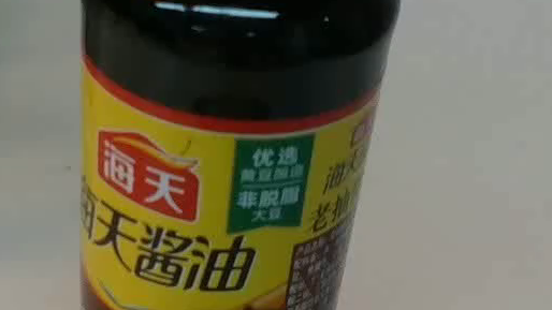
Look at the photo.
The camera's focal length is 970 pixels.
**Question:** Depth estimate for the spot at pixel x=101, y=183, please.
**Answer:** About 21.1 centimetres from the camera.

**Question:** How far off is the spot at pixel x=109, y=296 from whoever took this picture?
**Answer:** Around 22.6 centimetres.

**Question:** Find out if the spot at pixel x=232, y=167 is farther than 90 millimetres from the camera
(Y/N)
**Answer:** Y.

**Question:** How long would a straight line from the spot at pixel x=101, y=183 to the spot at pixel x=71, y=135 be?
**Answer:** roughly 23.9 centimetres

